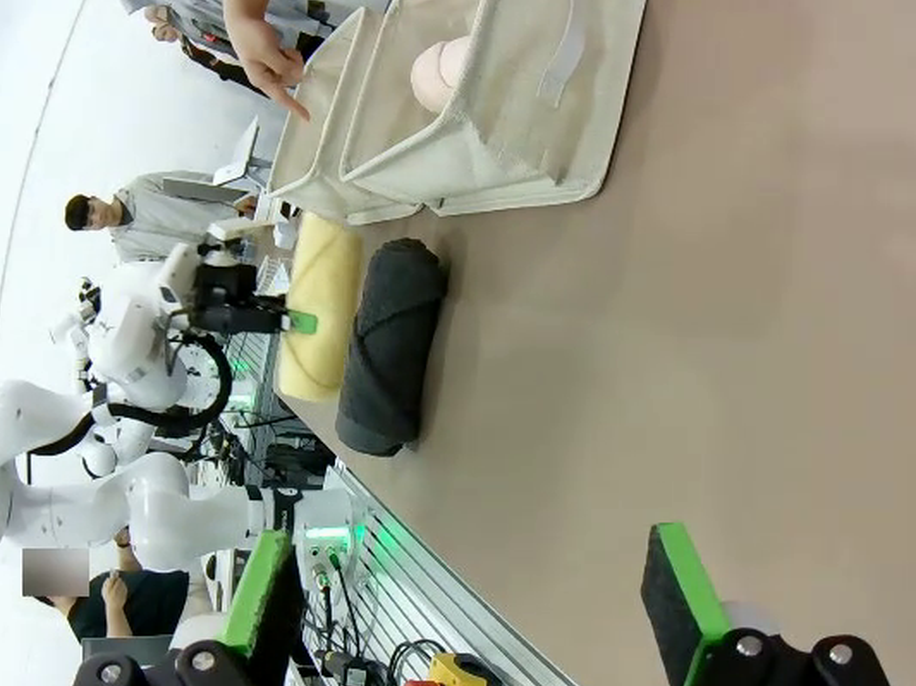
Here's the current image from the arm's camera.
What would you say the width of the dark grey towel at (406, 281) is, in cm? Something like 7.5 centimetres.
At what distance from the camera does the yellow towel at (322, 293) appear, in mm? The depth is 771 millimetres.
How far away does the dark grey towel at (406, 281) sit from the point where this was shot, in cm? The dark grey towel at (406, 281) sits about 57.2 centimetres away.
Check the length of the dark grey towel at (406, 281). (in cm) Estimated 21.0 centimetres.
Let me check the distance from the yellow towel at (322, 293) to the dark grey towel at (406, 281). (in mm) It's about 240 millimetres.
